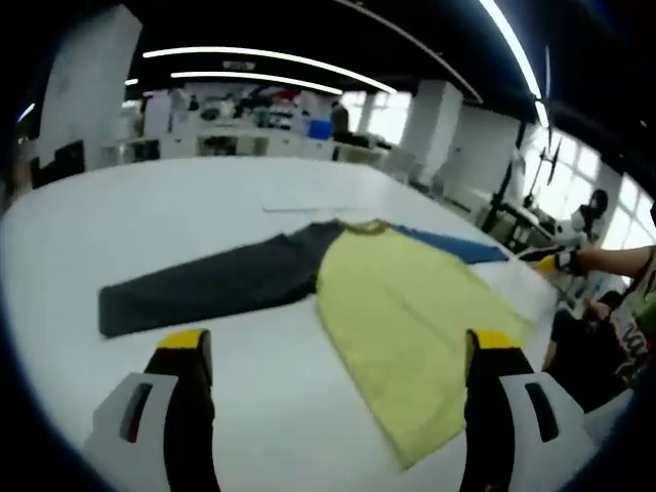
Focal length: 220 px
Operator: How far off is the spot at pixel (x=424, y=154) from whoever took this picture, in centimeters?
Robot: Looks like 365.9 centimeters.
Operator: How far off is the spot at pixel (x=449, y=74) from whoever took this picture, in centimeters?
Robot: Looks like 277.2 centimeters.
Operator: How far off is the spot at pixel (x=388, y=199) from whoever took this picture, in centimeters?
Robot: Looks like 73.1 centimeters.
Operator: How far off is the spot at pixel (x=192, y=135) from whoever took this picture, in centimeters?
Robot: Looks like 152.5 centimeters.
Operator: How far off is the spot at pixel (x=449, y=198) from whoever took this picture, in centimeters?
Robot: Looks like 425.1 centimeters.
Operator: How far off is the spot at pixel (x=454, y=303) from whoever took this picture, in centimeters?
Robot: Looks like 30.9 centimeters.
